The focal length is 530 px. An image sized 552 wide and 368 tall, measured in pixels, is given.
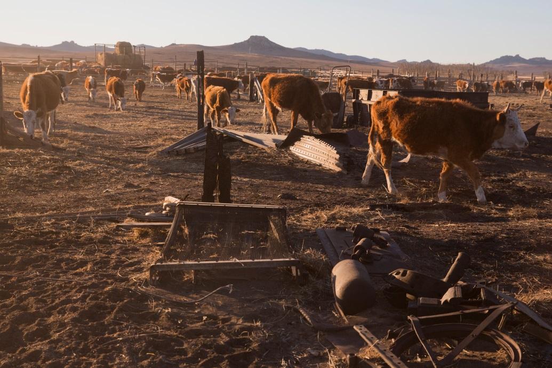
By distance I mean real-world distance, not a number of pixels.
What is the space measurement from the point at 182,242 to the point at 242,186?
3.78 m

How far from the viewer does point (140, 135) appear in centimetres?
1622

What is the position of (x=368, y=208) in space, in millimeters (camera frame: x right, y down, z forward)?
(1435, 377, 8273)

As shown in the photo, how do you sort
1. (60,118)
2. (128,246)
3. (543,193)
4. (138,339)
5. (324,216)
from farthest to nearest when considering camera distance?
(60,118)
(543,193)
(324,216)
(128,246)
(138,339)

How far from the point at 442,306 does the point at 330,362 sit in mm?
1033

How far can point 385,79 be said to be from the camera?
109ft

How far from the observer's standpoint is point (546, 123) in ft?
67.2

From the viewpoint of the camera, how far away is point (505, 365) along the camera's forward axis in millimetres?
3938

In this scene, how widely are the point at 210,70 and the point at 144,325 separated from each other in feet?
175

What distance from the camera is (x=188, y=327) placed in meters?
4.55

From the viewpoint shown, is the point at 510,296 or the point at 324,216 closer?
the point at 510,296

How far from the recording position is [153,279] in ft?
17.6

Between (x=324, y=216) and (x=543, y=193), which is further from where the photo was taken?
(x=543, y=193)

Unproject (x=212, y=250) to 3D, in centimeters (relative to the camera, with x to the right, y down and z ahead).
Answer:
(-70, 73, 583)

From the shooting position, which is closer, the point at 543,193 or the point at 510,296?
the point at 510,296

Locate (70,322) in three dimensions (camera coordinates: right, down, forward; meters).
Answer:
(-1.73, 1.17, 4.48)

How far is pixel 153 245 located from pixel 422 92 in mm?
9913

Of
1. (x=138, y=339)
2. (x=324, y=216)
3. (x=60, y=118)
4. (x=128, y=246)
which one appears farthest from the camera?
(x=60, y=118)

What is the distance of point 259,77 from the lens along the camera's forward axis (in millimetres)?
24250

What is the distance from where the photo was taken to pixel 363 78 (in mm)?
34250

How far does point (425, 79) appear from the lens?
44906mm

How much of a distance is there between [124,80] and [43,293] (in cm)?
3858

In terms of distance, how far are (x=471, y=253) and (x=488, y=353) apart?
2345 mm
